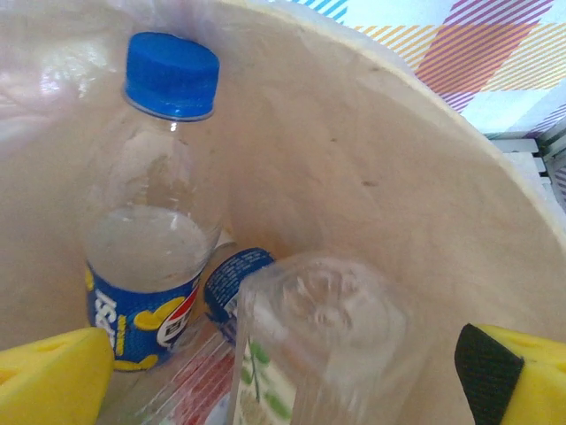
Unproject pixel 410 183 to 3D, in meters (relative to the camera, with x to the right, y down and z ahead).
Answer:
(0.047, -0.011, 0.124)

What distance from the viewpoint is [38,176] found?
155 millimetres

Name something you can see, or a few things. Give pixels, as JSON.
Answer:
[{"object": "green-labelled clear bottle", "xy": [318, 336]}]

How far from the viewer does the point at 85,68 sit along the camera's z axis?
0.12 metres

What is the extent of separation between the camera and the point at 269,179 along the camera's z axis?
0.607ft

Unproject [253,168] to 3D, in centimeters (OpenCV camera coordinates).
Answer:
(-1.3, -2.4, 18.2)

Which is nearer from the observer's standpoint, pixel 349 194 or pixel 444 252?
pixel 444 252

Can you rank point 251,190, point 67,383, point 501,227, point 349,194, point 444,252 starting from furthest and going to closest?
point 251,190 > point 349,194 > point 444,252 > point 501,227 > point 67,383

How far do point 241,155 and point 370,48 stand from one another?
8.4 centimetres

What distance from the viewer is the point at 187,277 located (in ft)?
0.52

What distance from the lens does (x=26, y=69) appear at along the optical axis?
0.12m

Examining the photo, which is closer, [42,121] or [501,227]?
[501,227]

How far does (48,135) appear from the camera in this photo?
0.14 metres

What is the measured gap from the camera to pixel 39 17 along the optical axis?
0.10m

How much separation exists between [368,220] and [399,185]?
0.099ft

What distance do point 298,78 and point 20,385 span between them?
4.38 inches

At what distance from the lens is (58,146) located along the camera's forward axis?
14.7 centimetres

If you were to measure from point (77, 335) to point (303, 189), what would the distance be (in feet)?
0.39
